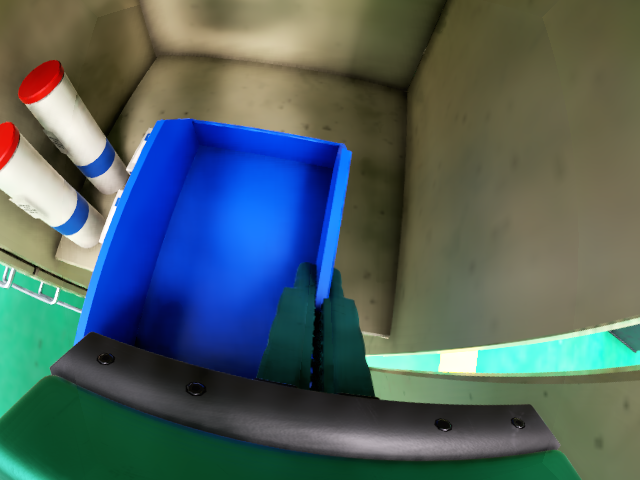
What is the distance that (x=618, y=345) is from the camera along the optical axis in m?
0.952

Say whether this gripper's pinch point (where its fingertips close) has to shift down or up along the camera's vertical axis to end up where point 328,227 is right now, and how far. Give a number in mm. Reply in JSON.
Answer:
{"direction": "up", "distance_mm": 33}

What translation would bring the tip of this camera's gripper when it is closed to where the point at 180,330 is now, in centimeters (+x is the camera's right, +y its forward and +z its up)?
(-9.2, -0.3, -3.5)

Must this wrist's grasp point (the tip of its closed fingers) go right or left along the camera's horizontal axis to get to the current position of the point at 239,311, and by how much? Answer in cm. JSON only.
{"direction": "left", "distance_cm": 5.2}

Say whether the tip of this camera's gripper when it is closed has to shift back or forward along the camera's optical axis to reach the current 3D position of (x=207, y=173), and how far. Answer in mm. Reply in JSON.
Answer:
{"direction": "forward", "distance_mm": 41}

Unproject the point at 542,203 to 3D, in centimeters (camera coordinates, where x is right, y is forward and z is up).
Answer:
(12.1, 15.0, 2.0)

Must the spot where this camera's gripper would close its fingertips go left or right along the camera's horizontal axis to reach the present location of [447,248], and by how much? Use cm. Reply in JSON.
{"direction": "right", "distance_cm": 11.3}

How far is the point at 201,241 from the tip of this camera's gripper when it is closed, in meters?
0.090

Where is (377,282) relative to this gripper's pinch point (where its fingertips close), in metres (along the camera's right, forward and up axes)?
(0.073, 0.194, -0.026)

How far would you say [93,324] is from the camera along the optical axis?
0.143m

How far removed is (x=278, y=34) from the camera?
456 mm

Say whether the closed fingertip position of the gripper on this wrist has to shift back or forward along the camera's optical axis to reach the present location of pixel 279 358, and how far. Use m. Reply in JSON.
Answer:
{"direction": "back", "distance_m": 0.106}

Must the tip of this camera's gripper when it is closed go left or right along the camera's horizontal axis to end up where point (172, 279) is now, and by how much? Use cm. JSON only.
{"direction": "left", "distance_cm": 10.2}

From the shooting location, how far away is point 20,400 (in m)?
0.041

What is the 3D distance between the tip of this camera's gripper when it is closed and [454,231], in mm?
133

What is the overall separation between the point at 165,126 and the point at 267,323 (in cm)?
14.6

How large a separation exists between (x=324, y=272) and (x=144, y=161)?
0.406 ft

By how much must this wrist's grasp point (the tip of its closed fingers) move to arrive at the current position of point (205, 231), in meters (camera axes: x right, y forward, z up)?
(-0.081, 0.024, 0.033)

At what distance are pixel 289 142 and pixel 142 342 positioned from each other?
0.179 m

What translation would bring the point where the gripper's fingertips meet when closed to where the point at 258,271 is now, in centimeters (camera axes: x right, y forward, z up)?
(-4.0, 1.8, 0.5)
